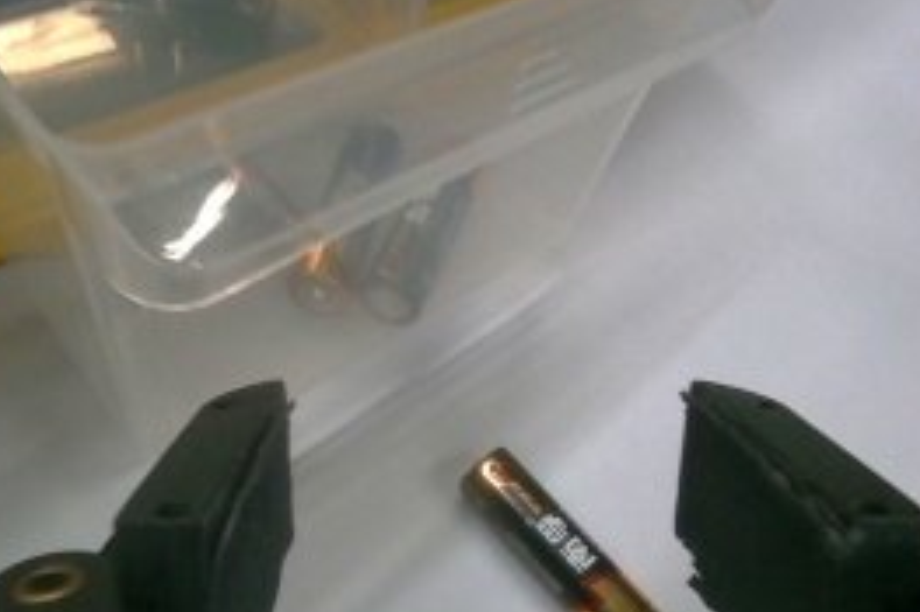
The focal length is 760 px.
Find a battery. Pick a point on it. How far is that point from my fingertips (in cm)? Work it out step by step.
Where the fingertips would meet: pixel (477, 442), depth ≈ 11.4 cm
Battery: pixel (543, 536), depth ≈ 15.8 cm
Forward = object depth − fingertip depth = 15.8 − 11.4 = 4.4 cm
Right of the fingertips ≈ 1.8 cm
Down from the fingertips ≈ 2.3 cm
Distance = √(forward² + right² + down²) = √(4.4² + 1.8² + 2.3²) = 5.3 cm
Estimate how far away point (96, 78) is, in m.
0.204
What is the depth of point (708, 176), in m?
0.247
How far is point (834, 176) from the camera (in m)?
0.259
